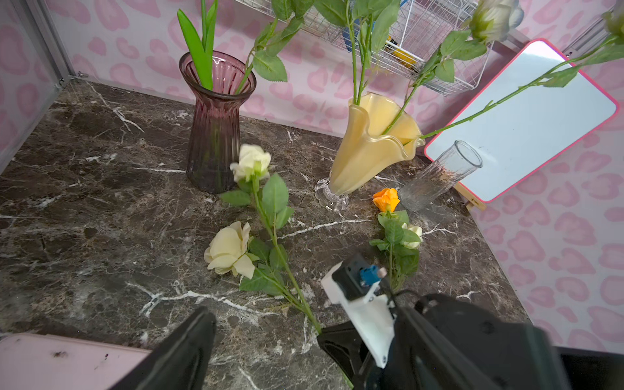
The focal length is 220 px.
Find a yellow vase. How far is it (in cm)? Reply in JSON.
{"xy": [369, 150], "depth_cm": 36.5}
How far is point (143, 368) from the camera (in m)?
0.061
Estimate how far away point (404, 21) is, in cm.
49.0
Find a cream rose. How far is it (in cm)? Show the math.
Location: (226, 257)
Opposite edges: (227, 271), (235, 222)
Span in pixels = √((235 - 227)² + (271 - 222)²) = 50 px
Actual span ≈ 8.0 cm
Depth = focal length · actual span / span in pixels = 220 · 8.0 / 50 = 35.2 cm
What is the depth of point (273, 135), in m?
0.588
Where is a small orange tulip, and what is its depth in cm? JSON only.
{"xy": [386, 201], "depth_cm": 55.5}
